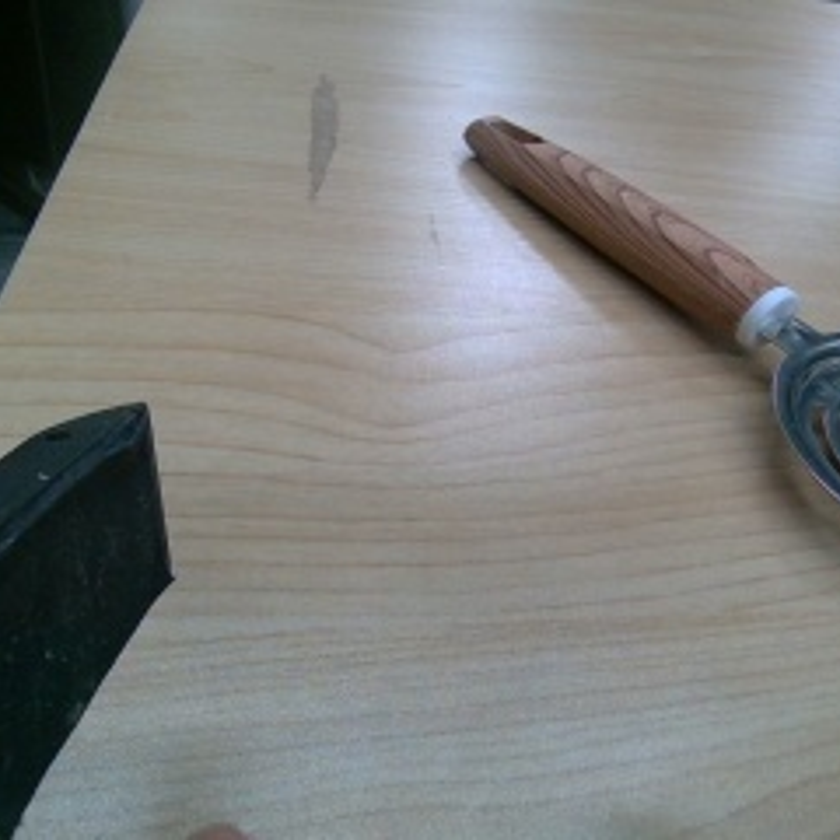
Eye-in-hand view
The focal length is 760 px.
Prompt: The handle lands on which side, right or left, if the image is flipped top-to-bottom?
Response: Right

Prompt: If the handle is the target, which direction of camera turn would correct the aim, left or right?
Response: Right

